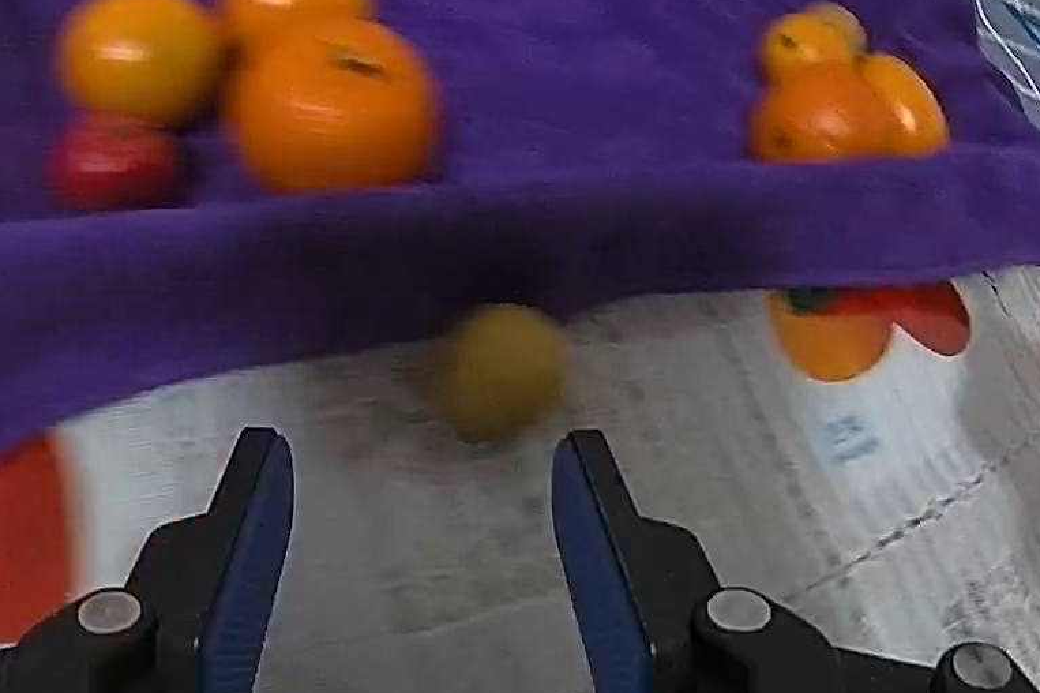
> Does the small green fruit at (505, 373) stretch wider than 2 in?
no
